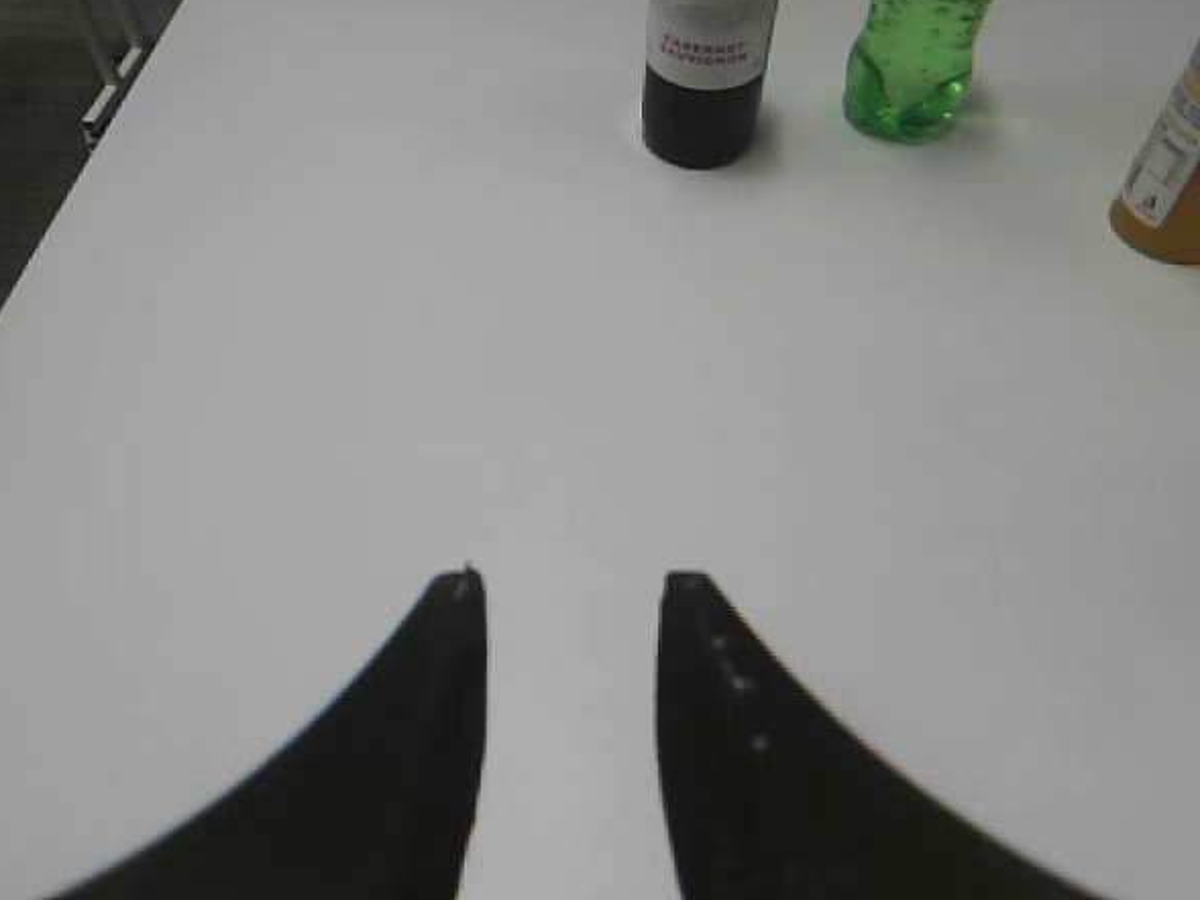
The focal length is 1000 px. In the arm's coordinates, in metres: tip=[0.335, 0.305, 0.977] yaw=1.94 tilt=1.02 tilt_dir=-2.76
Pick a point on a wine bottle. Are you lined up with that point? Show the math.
Wine bottle: at (712, 45)
Where the gripper would land if lowered vertically: below the image
Offset right in the image ~ 0.071 m
Offset up in the image ~ 0.389 m
Image right, in the arm's axes = (cos(yaw), sin(yaw)) = (cos(1.94), sin(1.94)) = (-0.361, 0.933)
Image up, in the arm's axes = (-sin(yaw), cos(yaw)) = (-0.933, -0.361)
Move = offset right * image right + offset up * image up = 0.071 * (-0.361, 0.933) + 0.389 * (-0.933, -0.361) = (-0.389, -0.074) m
Target = tip + move = (0.335, 0.305) + (-0.389, -0.074) = (-0.054, 0.231) m
Distance to move = sqrt((-0.389)**2 + (-0.074)**2) = 0.396 m
Lined up (within 0.02 m)? 0.396 >= 0.02, so no
